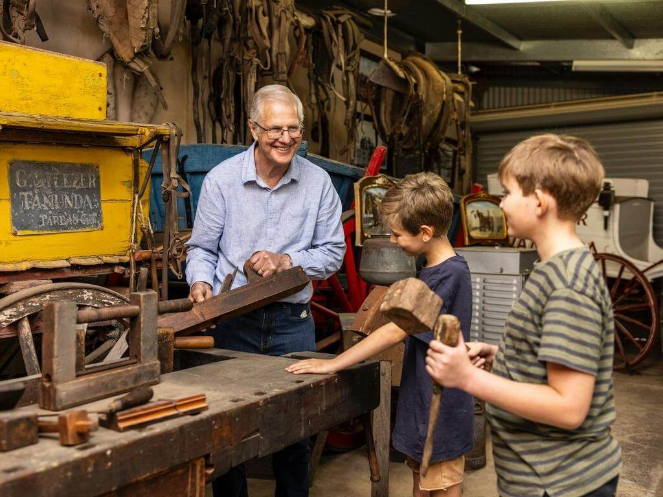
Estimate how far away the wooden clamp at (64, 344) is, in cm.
164.6
